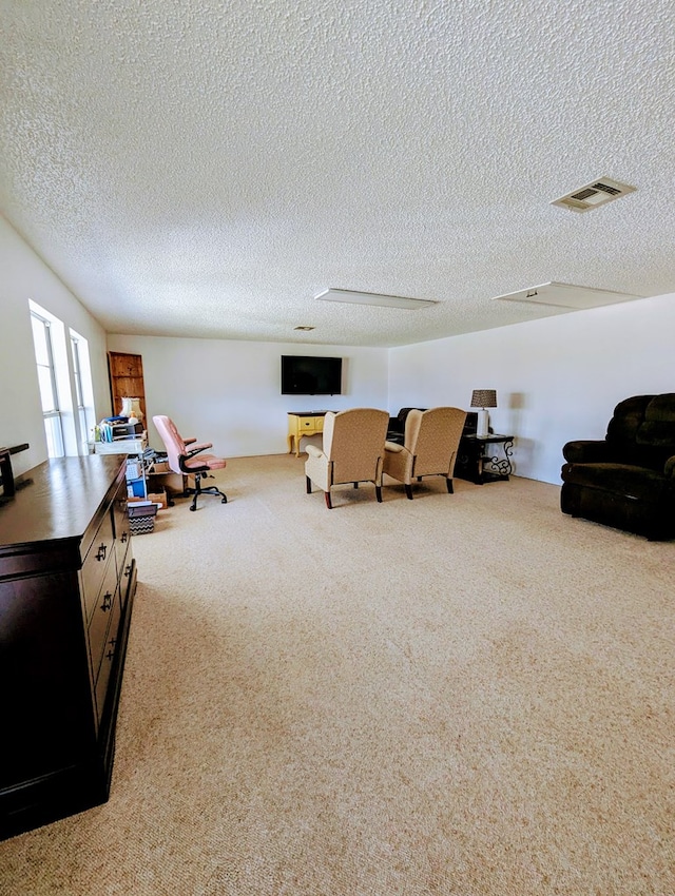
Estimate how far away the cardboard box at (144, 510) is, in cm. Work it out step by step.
Opposite edges: (127, 509), (158, 506)
Real size ≈ 27.6 cm
Apparent size = √((158 − 127)² + (509 − 506)²) = 31 px
Focal length ≈ 380 px
Depth = focal length × real size / apparent size = 380 × 27.6 / 31 = 338.3 cm
